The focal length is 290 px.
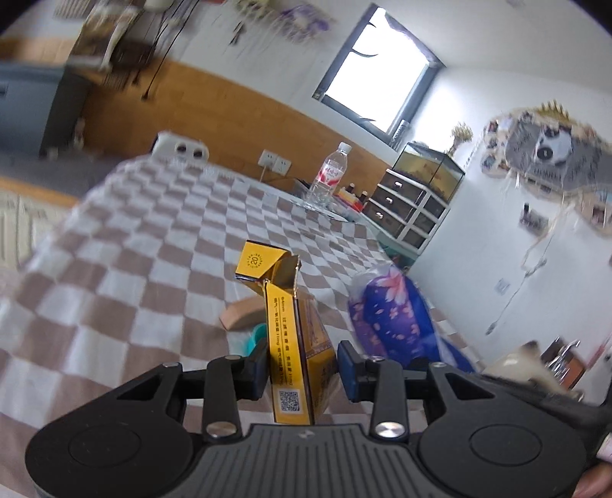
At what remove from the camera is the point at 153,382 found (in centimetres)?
8.1

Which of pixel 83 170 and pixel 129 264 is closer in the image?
pixel 129 264

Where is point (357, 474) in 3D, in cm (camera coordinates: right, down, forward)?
(1.0, 3.8, 4.6)

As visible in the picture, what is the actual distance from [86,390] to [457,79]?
6.722ft

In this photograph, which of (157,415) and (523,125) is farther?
(523,125)

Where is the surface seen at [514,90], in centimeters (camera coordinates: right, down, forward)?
(107.8, -97.8, 92.0)

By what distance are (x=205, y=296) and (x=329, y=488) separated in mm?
228

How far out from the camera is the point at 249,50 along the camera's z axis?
103.9 cm

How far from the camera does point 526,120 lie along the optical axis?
870mm

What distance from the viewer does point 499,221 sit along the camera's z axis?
3.245 ft

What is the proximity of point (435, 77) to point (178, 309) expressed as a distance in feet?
6.857

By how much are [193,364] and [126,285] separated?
0.092 meters

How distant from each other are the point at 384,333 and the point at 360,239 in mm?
566

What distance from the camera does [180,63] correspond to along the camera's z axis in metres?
0.963

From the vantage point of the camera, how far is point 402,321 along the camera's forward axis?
0.198 metres

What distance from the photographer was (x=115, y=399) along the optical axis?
2.48 inches

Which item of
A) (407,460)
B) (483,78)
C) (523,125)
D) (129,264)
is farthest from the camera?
(483,78)

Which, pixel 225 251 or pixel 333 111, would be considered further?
pixel 333 111

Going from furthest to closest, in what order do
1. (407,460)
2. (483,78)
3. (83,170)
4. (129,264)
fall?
1. (483,78)
2. (83,170)
3. (129,264)
4. (407,460)

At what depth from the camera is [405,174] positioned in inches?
49.41

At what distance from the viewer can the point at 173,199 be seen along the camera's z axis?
408 mm

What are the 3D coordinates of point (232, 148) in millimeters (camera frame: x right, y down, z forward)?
(-366, -661, 1299)

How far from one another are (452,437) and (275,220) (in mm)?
538
